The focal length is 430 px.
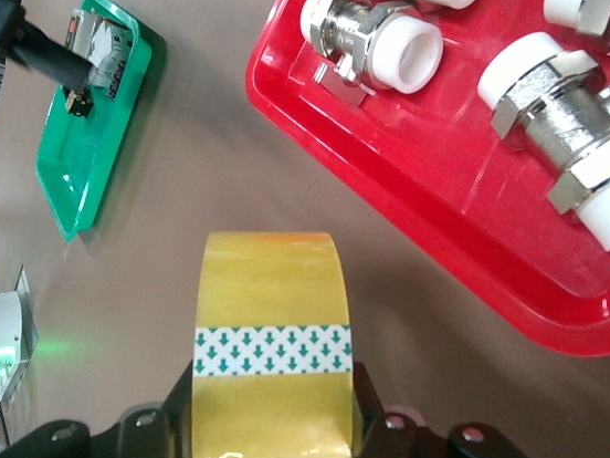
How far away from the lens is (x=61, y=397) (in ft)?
2.204

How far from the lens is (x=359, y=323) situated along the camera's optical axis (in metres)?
0.301

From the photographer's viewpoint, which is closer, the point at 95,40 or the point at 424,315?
the point at 424,315

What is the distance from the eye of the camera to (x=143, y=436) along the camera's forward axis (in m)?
0.110

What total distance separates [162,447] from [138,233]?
467 millimetres

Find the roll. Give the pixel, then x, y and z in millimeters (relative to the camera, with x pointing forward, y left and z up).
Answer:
(273,349), at (134, 10, -38)

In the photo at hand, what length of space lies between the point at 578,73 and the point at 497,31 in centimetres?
8.3

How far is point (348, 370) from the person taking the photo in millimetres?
135

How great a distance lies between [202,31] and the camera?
0.480 m

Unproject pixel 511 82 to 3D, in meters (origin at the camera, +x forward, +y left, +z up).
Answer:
(0.197, -0.096, 0.068)

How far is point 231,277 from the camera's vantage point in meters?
0.149

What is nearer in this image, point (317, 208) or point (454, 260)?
point (454, 260)

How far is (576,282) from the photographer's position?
20.8 centimetres

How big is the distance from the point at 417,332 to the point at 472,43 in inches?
7.20

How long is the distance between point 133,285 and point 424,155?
1.350ft

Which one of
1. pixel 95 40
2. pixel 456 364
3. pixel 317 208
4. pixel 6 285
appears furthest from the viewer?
pixel 6 285

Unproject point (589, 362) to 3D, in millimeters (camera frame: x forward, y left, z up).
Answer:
(206, -139, -65)

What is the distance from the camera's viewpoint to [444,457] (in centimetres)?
10.7
